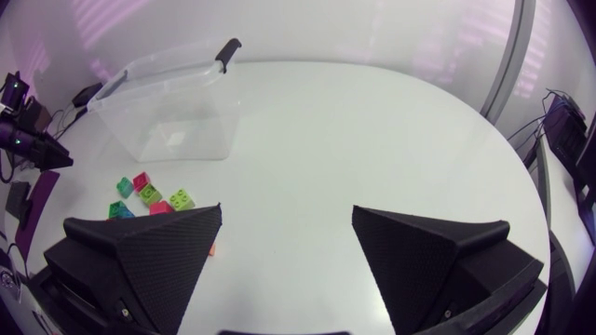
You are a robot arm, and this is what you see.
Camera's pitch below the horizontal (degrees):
51
